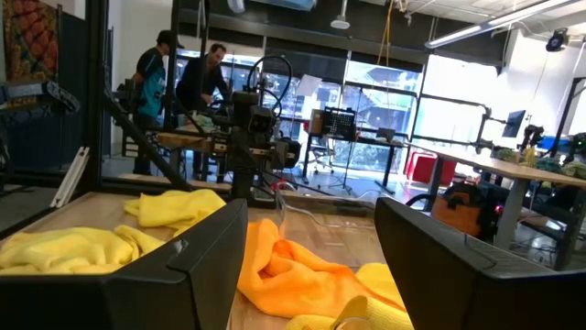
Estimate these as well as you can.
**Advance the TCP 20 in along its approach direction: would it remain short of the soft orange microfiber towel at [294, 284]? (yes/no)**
No.

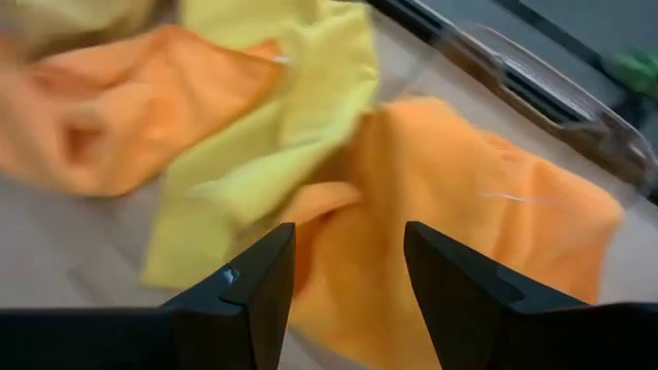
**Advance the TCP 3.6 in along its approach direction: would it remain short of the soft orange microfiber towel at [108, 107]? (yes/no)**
Yes.

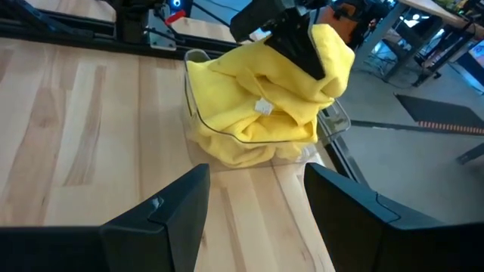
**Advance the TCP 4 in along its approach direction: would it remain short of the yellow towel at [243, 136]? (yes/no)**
Yes.

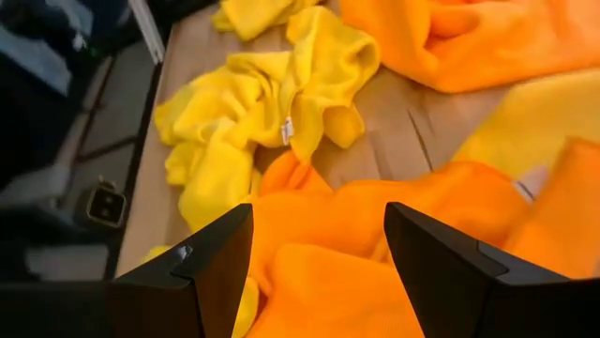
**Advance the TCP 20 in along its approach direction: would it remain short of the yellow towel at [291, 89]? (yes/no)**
No.

